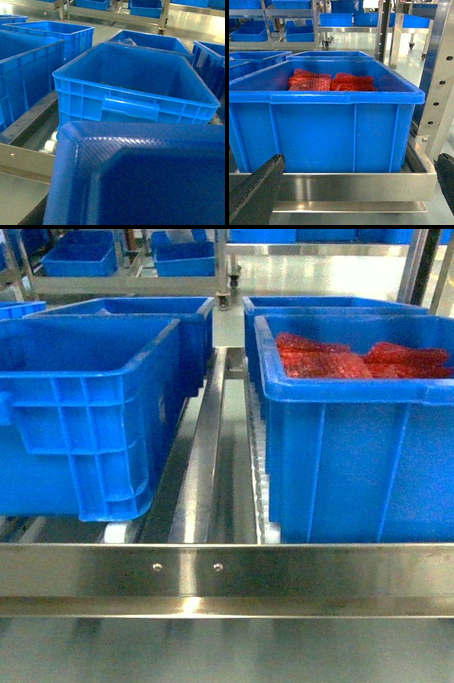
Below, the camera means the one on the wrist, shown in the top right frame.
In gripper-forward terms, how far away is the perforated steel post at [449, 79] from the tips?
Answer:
29 cm more.
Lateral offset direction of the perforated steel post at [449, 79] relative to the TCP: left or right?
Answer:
Right, no doubt.
